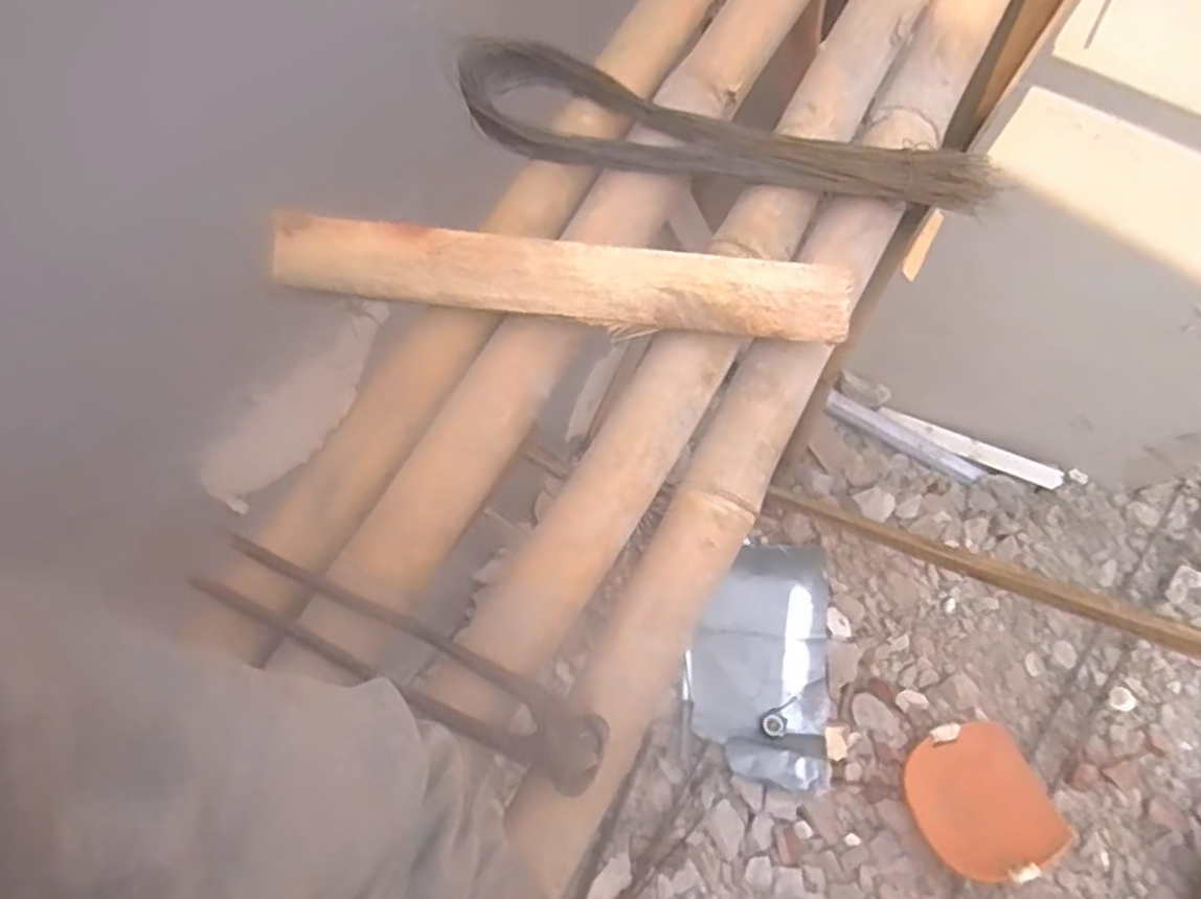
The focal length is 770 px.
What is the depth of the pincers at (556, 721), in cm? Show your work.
Opposite edges: (232, 547), (601, 756)
Real size ~ 28.9 cm
Size in pixels = sqrt((601 - 232)**2 + (756 - 547)**2) = 424 px
Depth = focal length * real size / size in pixels = 770 * 28.9 / 424 = 52.5 cm
